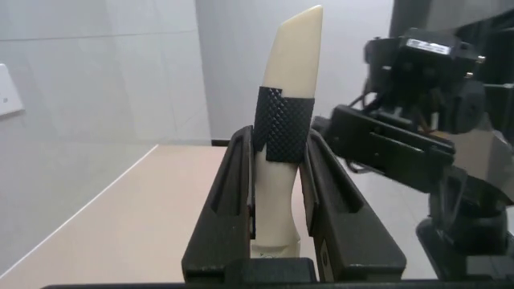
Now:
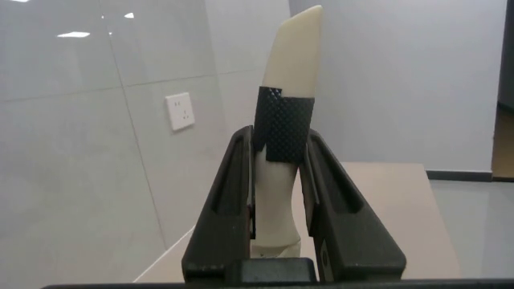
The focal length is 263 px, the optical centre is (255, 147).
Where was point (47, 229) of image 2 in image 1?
out of view
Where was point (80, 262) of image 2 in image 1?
out of view
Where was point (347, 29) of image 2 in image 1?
out of view
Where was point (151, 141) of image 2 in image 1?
out of view
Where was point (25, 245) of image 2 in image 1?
out of view
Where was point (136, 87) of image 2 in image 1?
out of view
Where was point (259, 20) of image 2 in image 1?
out of view
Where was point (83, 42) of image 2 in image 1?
out of view
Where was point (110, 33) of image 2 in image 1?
out of view
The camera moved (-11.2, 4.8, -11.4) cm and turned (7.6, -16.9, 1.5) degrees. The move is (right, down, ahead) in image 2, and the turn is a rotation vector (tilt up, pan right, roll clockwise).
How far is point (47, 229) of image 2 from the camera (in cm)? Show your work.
In image 1: out of view, so can't triangulate
Depth ≈ 38.0 cm
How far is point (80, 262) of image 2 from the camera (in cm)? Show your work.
In image 1: out of view, so can't triangulate
Depth ≈ 42.3 cm
